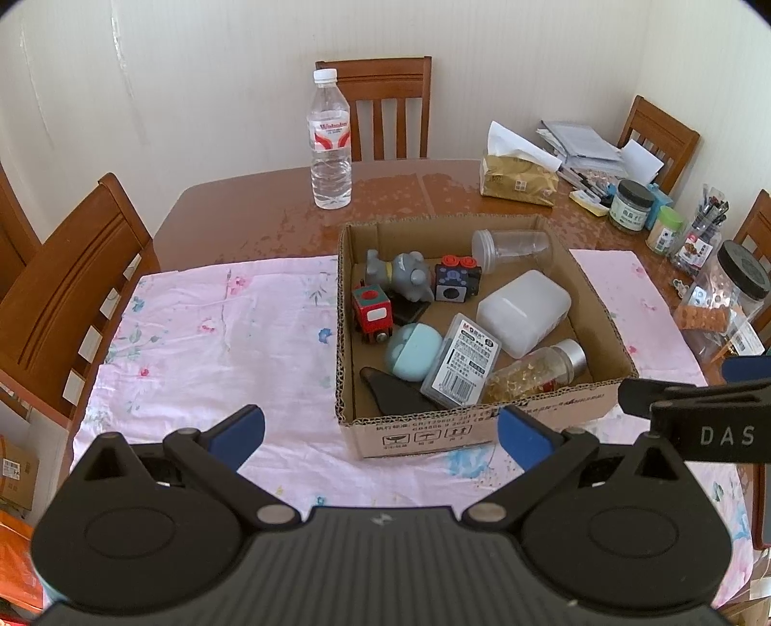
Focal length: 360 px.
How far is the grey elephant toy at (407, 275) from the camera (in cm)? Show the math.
Real size ~ 6.6 cm
Edges: (366, 274), (430, 277)
Size in pixels = sqrt((430 - 366)**2 + (277 - 274)**2) = 64 px
Depth = focal length * real size / size in pixels = 360 * 6.6 / 64 = 37.1 cm
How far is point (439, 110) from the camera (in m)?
1.15
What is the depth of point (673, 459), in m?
0.07
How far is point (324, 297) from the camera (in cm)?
41.7
